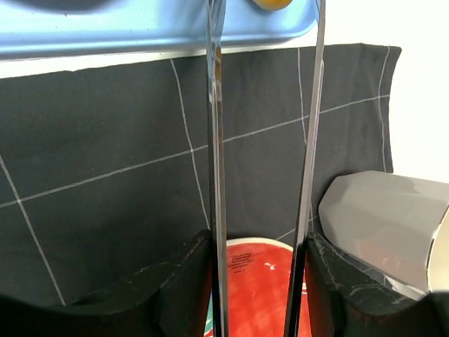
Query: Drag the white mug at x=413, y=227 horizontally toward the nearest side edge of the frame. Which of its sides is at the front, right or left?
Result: Right
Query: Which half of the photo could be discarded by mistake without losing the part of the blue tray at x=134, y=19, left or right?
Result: Right
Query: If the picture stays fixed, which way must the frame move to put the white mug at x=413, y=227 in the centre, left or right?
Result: Right
